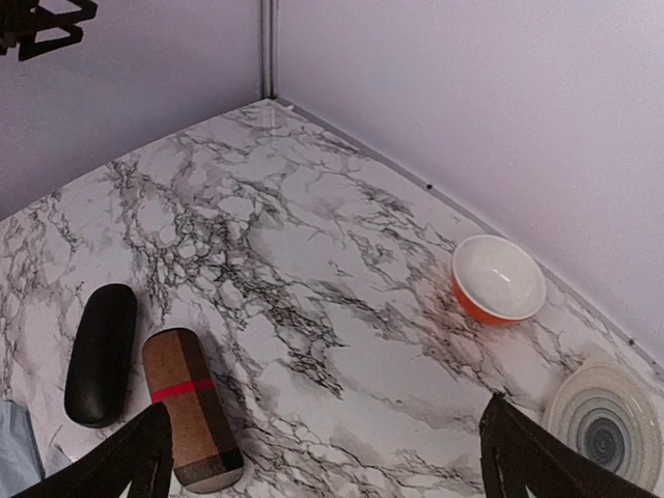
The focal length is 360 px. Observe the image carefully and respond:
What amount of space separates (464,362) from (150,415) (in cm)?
33.7

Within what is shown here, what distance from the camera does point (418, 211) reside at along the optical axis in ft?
1.649

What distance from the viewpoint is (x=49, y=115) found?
1.522 feet

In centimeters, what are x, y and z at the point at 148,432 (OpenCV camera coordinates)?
(-4.6, 4.9, 7.9)

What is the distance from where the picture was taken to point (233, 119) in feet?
2.152

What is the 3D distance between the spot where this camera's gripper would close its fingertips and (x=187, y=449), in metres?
0.213

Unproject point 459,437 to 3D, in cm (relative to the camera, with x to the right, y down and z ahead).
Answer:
(12.9, 18.1, 29.2)

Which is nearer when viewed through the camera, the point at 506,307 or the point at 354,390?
the point at 354,390

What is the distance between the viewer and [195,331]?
0.353 meters

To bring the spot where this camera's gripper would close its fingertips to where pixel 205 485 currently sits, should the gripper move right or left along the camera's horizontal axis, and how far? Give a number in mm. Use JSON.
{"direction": "left", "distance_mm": 94}

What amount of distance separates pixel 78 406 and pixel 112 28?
0.570m

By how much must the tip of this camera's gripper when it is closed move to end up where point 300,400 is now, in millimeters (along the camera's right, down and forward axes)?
(-23, 92, 220)

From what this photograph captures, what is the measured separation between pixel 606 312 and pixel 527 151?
0.850 feet

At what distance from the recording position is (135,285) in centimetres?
38.5

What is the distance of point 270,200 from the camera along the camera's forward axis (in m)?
0.498

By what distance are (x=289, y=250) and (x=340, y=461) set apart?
0.251m

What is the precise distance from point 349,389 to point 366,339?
2.31 inches

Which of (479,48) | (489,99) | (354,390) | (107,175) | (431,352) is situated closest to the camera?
(354,390)

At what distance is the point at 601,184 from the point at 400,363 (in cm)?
33.3

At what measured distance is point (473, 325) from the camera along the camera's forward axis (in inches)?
14.93

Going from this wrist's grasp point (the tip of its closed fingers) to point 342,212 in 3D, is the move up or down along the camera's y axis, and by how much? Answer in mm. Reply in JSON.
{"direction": "up", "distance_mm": 99}

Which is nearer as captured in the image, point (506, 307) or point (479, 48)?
point (506, 307)

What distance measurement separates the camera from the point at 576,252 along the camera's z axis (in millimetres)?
416

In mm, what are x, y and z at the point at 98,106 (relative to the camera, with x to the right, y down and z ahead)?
(-408, -253, 525)

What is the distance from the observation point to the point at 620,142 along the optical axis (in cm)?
30.8

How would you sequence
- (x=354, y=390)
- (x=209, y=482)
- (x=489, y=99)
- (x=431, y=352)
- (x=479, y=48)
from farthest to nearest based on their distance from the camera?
(x=489, y=99)
(x=479, y=48)
(x=431, y=352)
(x=354, y=390)
(x=209, y=482)
